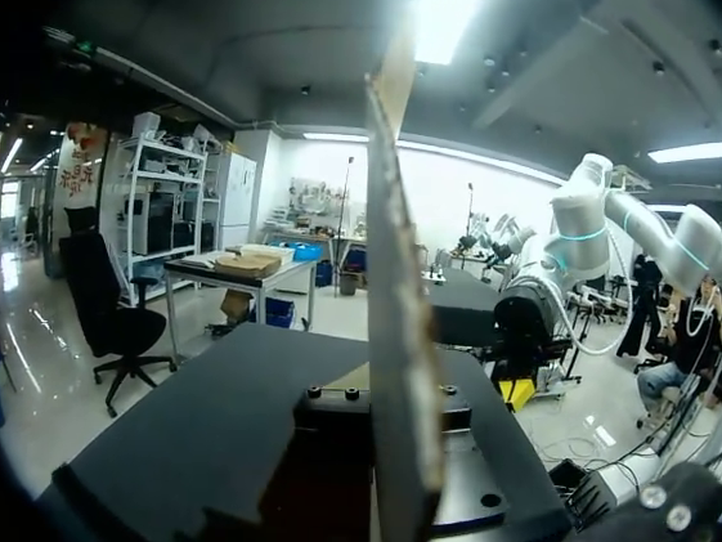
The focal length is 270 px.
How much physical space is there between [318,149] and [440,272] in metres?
3.912

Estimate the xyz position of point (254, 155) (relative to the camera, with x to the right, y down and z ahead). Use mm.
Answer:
(-1908, -2016, 4190)

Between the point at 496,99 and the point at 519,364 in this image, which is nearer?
the point at 519,364

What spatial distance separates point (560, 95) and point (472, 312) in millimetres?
3526

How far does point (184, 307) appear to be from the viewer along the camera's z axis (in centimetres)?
253.4

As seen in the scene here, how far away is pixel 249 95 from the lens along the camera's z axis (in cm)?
354.4

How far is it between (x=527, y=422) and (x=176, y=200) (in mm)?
4014

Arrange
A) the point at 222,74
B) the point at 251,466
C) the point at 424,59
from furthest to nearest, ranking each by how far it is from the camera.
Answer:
1. the point at 222,74
2. the point at 424,59
3. the point at 251,466

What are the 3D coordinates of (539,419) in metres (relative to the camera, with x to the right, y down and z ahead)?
(1.154, 0.990, 1.295)

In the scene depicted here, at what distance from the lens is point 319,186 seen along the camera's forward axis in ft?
15.651

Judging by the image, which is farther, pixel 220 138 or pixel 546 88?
pixel 220 138

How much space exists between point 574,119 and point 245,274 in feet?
15.474

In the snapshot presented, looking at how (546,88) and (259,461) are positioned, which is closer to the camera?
(259,461)

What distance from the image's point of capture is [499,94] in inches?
99.97

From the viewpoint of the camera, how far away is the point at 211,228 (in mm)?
3384

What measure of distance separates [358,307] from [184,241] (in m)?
2.373

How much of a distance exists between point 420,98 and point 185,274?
168.32 inches

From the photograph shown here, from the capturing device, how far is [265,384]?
490 millimetres

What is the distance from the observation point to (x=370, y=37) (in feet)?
7.494

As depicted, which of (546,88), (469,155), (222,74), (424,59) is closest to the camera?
(424,59)

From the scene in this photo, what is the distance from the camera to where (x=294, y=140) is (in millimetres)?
4723

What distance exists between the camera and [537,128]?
352.4 centimetres

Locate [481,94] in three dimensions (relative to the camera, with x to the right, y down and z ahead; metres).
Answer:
(1.739, -2.624, 3.085)
